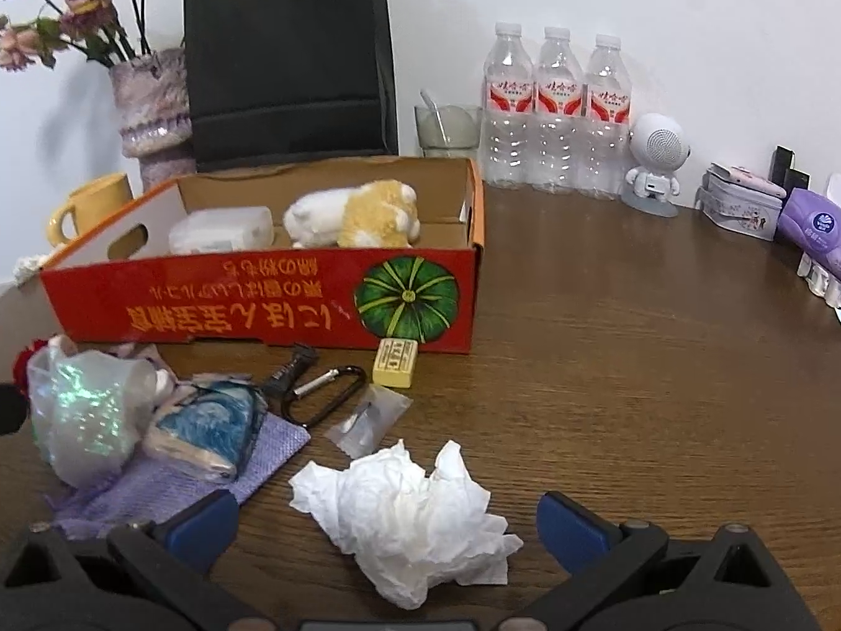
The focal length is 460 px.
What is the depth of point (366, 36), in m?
0.402
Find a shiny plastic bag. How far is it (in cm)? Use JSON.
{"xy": [84, 416], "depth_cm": 16.6}
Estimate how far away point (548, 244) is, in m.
0.414
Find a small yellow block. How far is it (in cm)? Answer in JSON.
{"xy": [396, 363], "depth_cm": 26.1}
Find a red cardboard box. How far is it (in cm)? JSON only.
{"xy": [264, 304], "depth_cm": 27.3}
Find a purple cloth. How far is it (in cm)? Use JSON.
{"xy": [171, 484], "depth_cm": 19.3}
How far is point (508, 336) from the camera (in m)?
0.297
